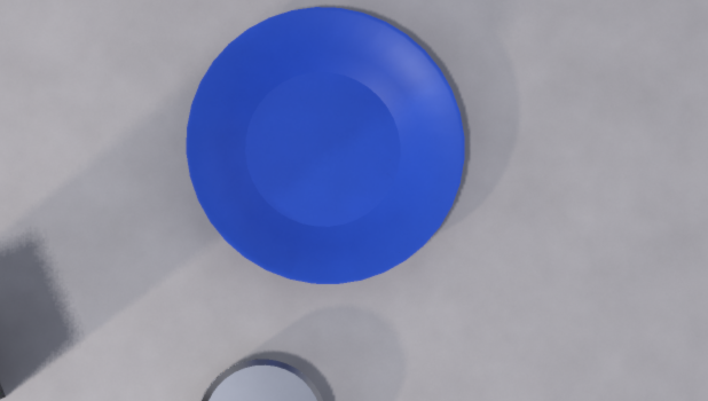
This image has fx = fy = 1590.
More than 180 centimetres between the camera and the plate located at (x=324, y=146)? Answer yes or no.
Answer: No
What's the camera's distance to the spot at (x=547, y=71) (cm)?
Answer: Around 111.0 centimetres
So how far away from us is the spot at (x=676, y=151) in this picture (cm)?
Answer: Around 111.5 centimetres
